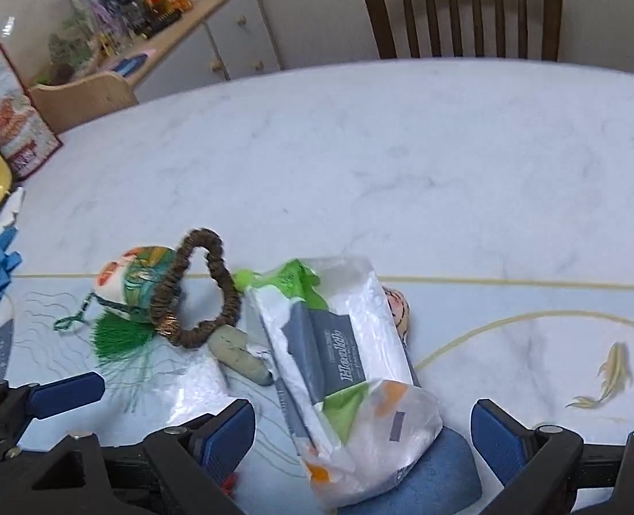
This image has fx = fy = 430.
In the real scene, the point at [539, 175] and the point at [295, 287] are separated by 221 millimetres, point to point.
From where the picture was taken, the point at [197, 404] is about 232 millimetres away.
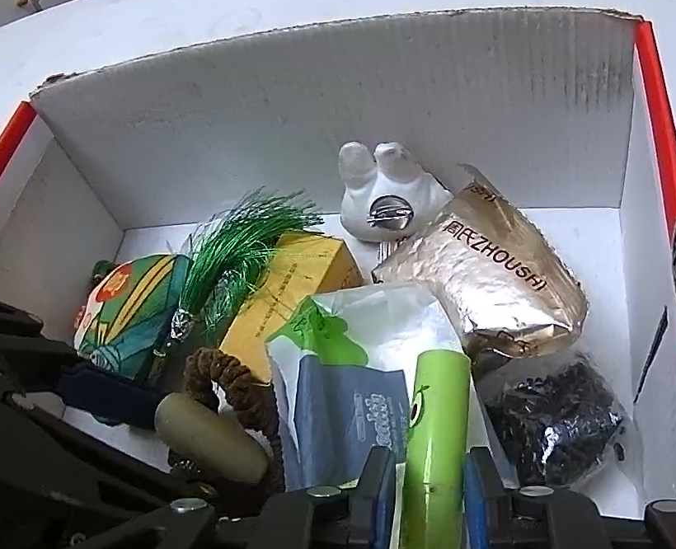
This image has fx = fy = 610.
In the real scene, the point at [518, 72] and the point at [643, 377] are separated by 121 millimetres, point to point.
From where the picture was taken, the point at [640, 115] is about 189 millimetres away.
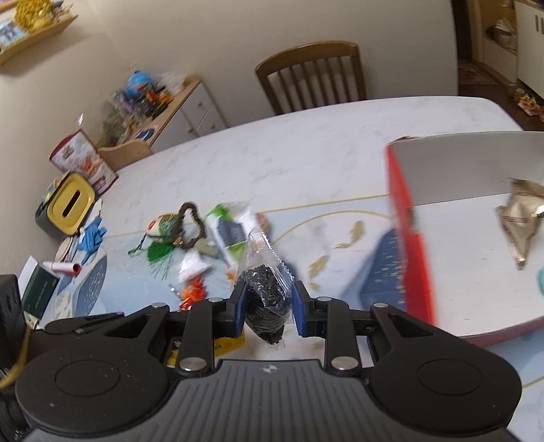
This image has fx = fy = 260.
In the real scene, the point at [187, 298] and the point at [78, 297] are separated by 348 millimetres, point to point.
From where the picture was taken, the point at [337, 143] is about 453 millimetres away.
